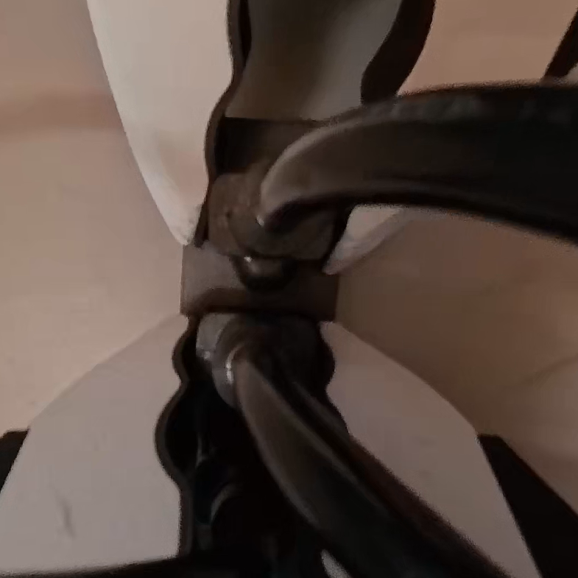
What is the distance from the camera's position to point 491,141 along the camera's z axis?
0.040m

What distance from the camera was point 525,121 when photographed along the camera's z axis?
39mm

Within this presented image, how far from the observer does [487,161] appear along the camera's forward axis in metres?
0.040

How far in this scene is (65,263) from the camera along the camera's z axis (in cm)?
16.7

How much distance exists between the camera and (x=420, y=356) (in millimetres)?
175

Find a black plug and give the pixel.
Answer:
(296, 229)

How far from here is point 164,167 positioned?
4.58 inches

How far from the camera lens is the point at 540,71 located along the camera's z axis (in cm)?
10.4

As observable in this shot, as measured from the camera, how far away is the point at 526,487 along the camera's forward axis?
0.083 m
